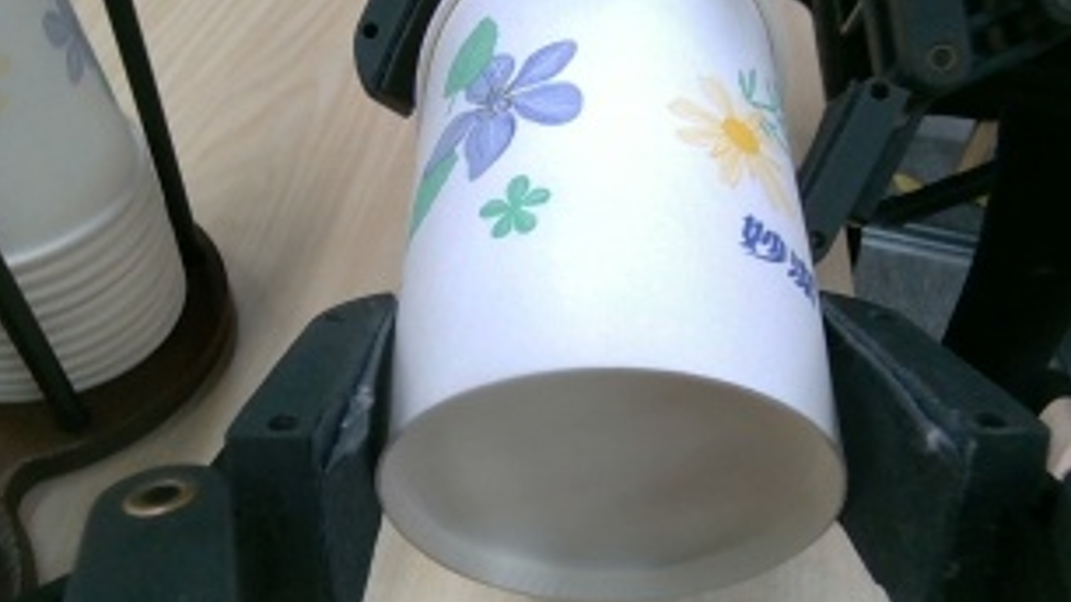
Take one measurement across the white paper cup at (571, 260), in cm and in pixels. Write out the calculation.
Real span ≈ 4.5 cm
Endpoints: (404, 286), (802, 225)
Span in pixels = √((802 − 404)² + (286 − 225)²) = 403 px
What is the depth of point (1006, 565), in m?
0.07
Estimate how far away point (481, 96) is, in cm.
8.9
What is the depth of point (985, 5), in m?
0.14
